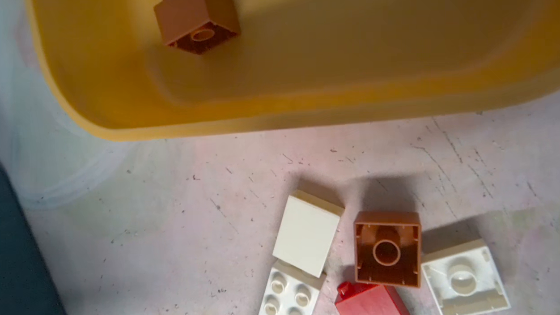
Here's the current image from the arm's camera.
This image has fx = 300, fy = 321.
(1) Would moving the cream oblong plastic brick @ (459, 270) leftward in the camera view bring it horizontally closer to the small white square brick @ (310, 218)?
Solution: Yes.
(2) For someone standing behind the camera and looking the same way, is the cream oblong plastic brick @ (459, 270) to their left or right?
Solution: Right.
